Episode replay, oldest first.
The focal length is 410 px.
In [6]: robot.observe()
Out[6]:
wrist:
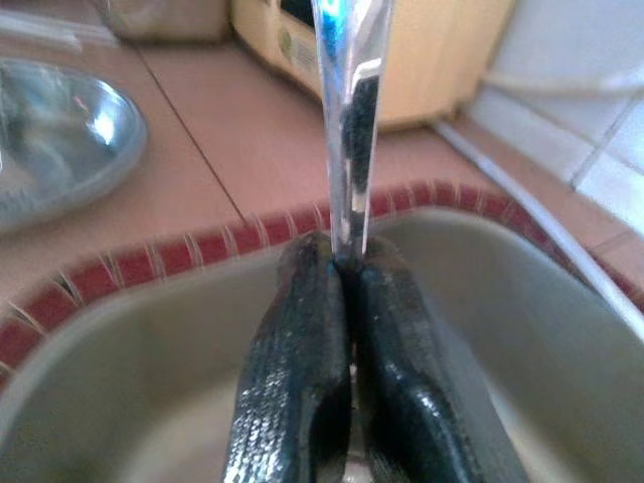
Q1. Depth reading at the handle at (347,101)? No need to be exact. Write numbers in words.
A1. Six centimetres

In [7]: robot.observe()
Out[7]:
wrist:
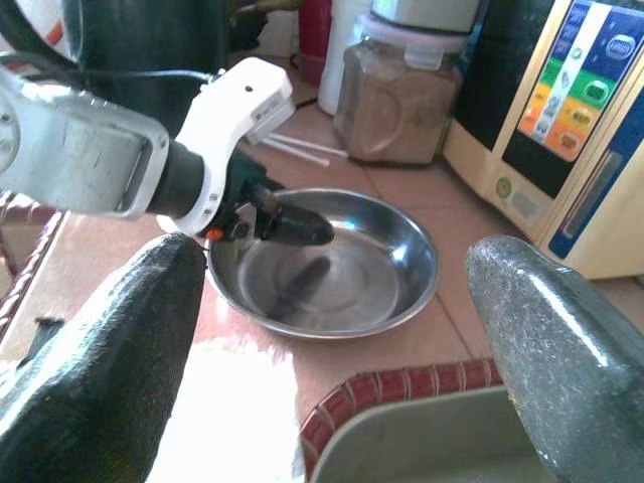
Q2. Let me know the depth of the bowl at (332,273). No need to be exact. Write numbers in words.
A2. Thirty-two centimetres

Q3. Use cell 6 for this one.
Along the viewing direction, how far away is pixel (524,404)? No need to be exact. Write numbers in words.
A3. Thirty-one centimetres

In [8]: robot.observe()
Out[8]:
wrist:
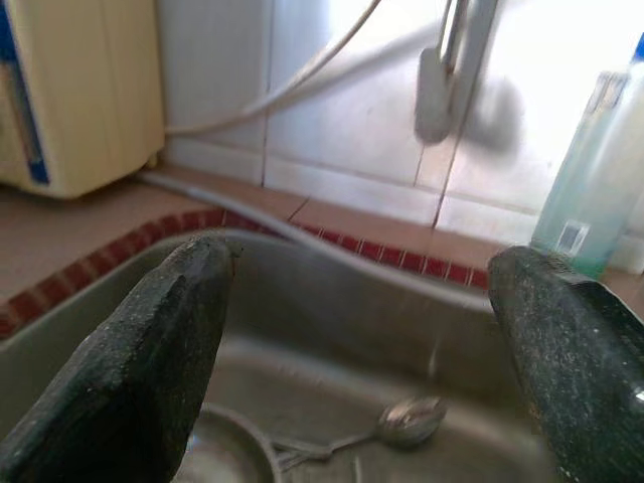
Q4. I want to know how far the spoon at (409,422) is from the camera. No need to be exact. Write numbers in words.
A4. Thirty-seven centimetres

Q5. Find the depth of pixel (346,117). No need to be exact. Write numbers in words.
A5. Forty centimetres

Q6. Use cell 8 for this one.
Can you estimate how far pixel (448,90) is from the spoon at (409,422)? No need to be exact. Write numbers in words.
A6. Thirty centimetres

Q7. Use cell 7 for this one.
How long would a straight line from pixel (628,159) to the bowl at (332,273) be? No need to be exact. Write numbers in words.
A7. Twenty-two centimetres

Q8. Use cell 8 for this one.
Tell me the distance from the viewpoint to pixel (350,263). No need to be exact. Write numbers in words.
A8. Thirty-four centimetres

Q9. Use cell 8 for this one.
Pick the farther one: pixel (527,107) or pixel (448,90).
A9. Pixel (527,107)

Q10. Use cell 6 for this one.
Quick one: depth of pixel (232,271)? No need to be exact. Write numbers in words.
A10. Twenty-three centimetres

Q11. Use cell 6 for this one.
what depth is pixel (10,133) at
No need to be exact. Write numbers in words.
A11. Twenty-five centimetres

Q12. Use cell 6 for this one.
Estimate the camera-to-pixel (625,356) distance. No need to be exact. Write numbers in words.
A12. Twenty-four centimetres

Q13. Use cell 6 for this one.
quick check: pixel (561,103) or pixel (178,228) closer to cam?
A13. Pixel (178,228)

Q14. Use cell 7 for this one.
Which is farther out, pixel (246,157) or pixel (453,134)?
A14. Pixel (453,134)

